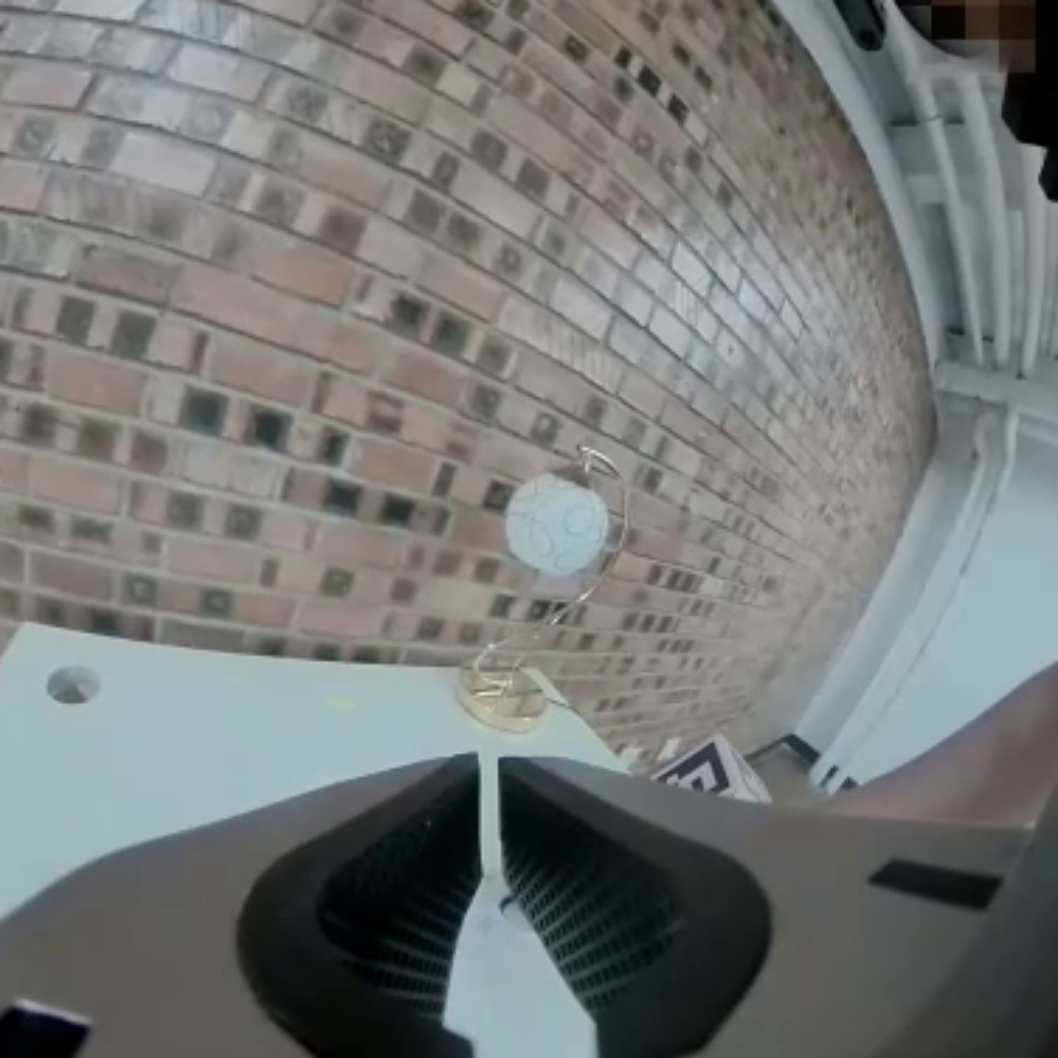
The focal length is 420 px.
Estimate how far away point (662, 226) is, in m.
0.570
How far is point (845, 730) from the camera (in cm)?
206.9
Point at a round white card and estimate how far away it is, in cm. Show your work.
Pixel: (558, 527)
Endpoints: (511, 508), (603, 544)
Size in pixels = √((603 − 511)² + (544 − 508)²) = 99 px
Real size ≈ 13.0 cm
Depth = focal length × real size / size in pixels = 420 × 13.0 / 99 = 55.2 cm
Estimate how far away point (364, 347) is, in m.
0.470
